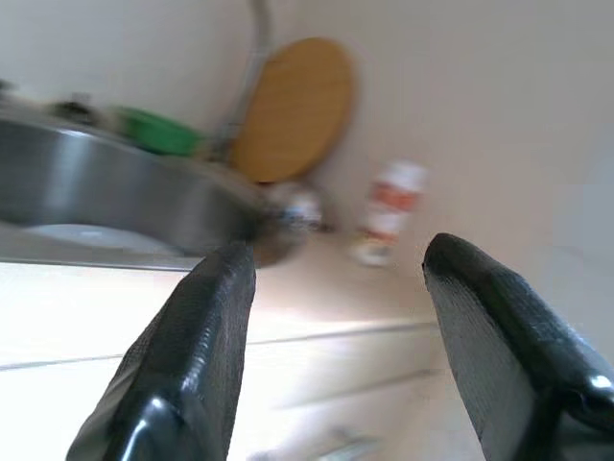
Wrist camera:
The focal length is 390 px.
Prompt: Let me know whether the point at (224, 126) is farther from the camera than 200 cm. (Y/N)
Response: N

Prompt: Could you check which is nearer to the camera, the point at (438, 254) or the point at (114, 119)?
Response: the point at (438, 254)

Prompt: Please tell me the depth of the point at (234, 399) as seen from the camera. A rough figure will do.
Response: about 7 cm

Prompt: What's the front-to-back distance from the point at (548, 315) to the point at (101, 351), relative to the camera? A rough figure will do.
Response: about 12 cm

